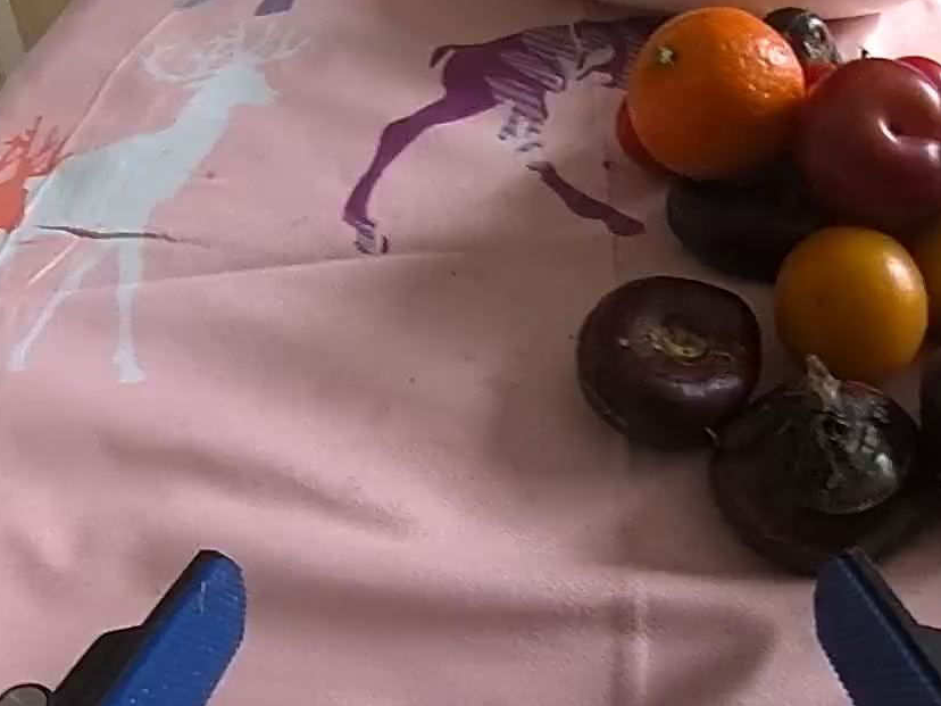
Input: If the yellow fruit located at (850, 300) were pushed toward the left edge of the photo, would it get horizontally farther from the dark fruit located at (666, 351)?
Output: no
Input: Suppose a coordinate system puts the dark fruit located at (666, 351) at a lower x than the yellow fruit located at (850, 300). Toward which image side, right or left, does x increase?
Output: right
